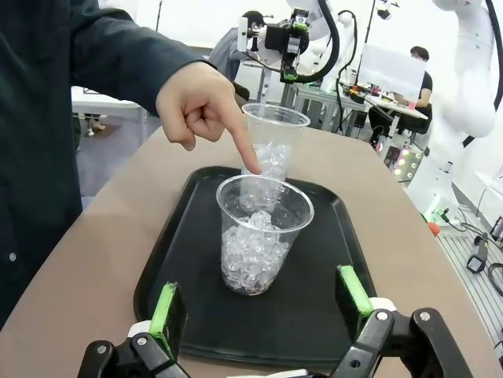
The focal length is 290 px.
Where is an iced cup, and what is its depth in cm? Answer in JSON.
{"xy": [261, 231], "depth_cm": 22.8}
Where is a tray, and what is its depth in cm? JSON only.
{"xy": [291, 326], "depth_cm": 27.1}
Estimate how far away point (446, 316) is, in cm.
29.9
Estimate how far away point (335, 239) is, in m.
0.40
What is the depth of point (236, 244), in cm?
25.4
